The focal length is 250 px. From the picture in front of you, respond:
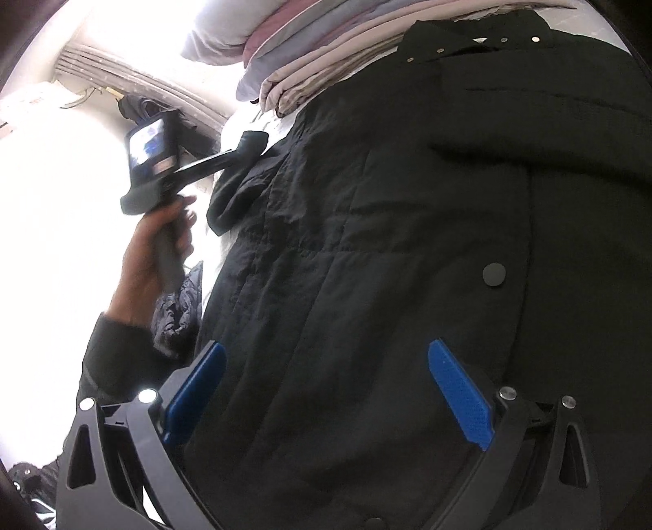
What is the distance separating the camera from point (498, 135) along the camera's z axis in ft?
0.52

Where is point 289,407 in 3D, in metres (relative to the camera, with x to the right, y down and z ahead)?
(-0.034, 0.116, 0.194)

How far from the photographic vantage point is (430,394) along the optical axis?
128 mm

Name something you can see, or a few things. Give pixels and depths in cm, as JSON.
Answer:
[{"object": "large black padded coat", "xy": [407, 244], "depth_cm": 19.1}, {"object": "dark crumpled puffy garment", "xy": [179, 309], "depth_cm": 45.1}]

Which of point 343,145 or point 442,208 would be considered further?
point 343,145

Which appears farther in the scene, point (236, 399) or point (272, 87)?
point (272, 87)

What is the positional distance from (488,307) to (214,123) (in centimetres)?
216.0

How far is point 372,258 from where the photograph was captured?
8.21 inches

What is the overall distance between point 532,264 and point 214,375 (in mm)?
188

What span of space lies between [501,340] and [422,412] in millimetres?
63

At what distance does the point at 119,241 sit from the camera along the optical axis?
0.96 m

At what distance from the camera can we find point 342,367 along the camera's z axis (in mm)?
183

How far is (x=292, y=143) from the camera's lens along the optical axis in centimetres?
41.2

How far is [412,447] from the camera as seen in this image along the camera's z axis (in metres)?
0.12

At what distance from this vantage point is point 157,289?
258 mm

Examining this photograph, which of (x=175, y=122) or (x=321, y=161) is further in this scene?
(x=321, y=161)

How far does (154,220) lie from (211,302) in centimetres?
15.8

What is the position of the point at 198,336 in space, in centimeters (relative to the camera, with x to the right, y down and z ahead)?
(-19.7, 9.5, 33.6)
